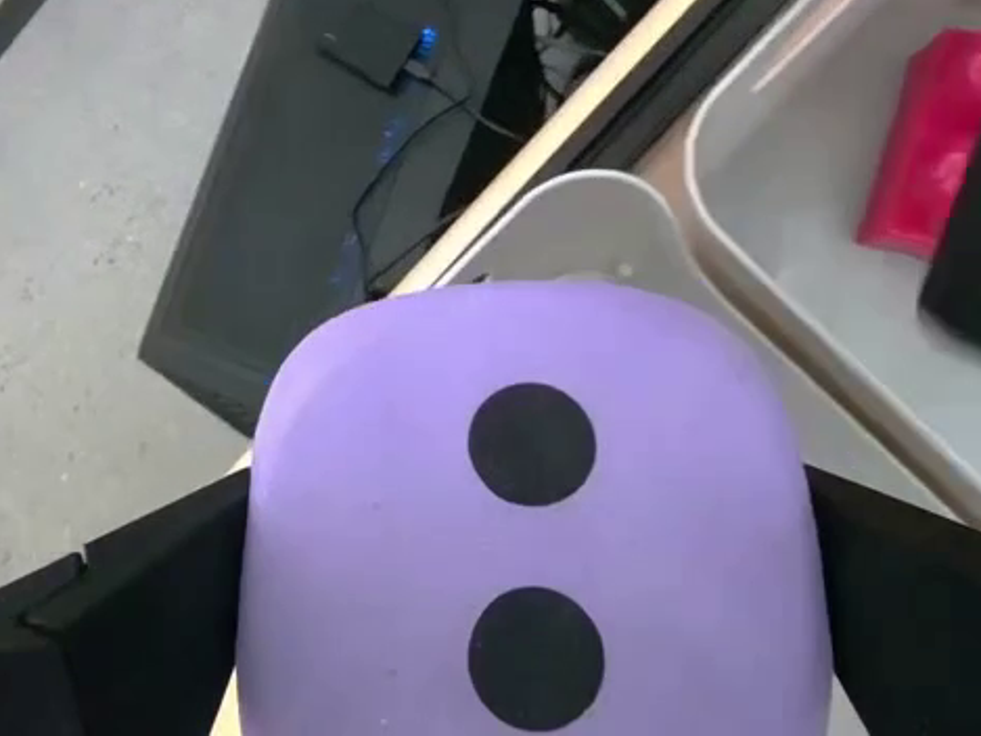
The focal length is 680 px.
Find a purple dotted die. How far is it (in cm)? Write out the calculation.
Pixel: (534, 504)
Endpoints: (249, 509), (810, 509)
Apparent span = 810 - 249 = 561 px
Actual span ≈ 7.4 cm
Depth = focal length · actual span / apparent span = 680 · 7.4 / 561 = 9.0 cm
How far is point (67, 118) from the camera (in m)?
1.21
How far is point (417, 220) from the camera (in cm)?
60.6
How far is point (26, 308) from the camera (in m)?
1.21
